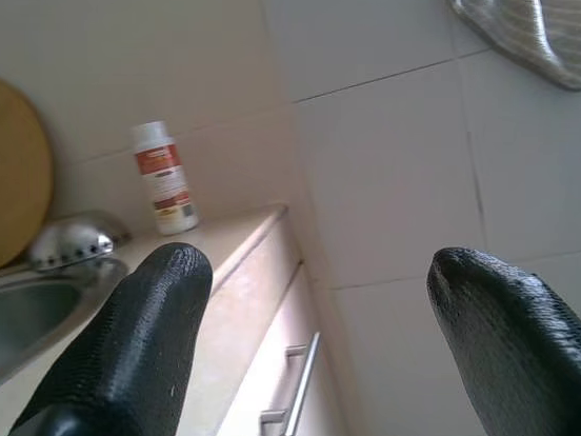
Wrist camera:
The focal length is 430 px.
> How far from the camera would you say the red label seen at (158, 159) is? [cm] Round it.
about 50 cm
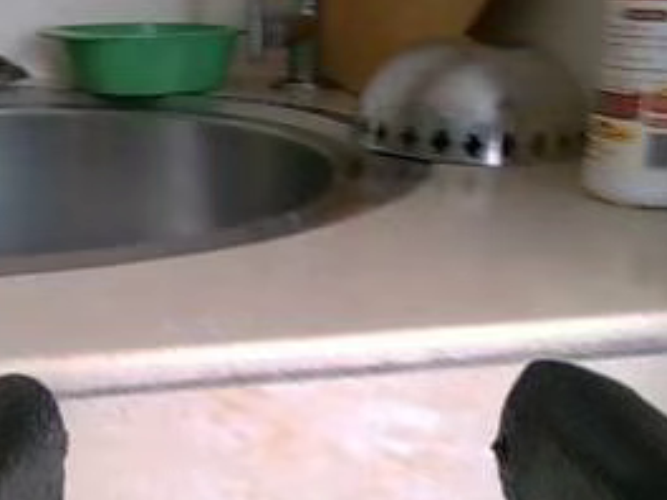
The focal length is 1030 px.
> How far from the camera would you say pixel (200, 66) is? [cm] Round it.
about 72 cm
